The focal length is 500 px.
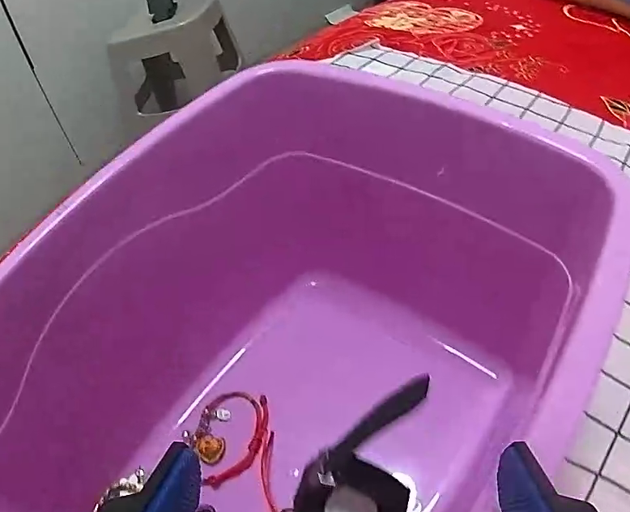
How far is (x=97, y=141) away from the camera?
1535 millimetres

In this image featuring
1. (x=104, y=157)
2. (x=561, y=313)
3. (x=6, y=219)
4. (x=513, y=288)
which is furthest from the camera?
(x=104, y=157)

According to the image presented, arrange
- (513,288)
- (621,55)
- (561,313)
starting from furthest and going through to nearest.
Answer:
1. (621,55)
2. (513,288)
3. (561,313)

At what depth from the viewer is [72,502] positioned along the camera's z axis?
28.4 centimetres

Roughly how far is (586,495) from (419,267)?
7.72 inches

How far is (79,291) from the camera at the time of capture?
259mm

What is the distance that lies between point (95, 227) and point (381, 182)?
0.176 meters

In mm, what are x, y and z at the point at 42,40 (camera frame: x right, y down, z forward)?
(-807, -667, 1224)

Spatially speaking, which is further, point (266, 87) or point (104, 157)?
point (104, 157)

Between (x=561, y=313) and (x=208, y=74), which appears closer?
(x=561, y=313)

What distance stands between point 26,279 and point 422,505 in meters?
0.271

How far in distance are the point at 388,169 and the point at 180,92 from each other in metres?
1.337

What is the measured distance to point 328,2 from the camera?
2015mm

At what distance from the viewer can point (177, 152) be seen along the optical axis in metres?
0.284

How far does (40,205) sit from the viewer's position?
1467 millimetres

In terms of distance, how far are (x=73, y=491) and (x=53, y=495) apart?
18 millimetres

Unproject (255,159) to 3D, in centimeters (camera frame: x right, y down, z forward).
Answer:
(-4.0, -6.6, 33.3)

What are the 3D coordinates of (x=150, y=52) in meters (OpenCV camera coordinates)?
(-0.435, -0.549, 1.192)

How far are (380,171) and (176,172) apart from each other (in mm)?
126

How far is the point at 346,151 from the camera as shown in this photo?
0.319 m

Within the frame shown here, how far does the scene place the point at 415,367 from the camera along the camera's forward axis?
35.0 cm

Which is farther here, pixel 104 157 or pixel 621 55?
pixel 104 157

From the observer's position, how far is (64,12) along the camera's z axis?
1.234 meters
